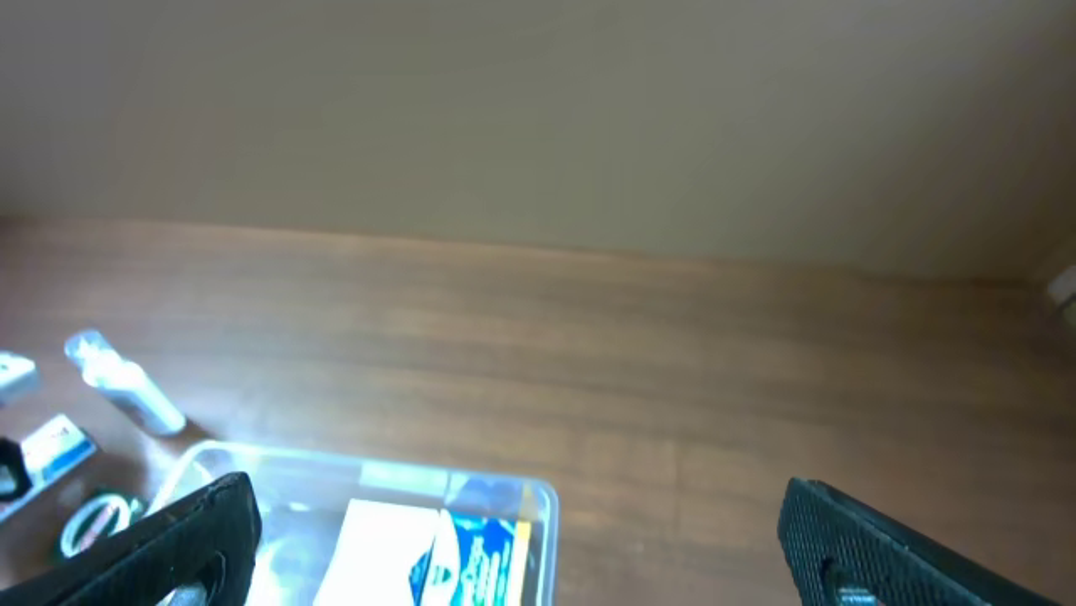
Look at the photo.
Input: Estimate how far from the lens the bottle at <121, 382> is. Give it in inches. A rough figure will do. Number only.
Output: 20
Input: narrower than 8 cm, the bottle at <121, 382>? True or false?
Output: true
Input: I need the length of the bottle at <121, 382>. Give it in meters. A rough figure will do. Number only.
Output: 0.14
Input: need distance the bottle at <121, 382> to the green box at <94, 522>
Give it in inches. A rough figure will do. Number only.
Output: 5
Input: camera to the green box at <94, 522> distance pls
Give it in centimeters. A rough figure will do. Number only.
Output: 49
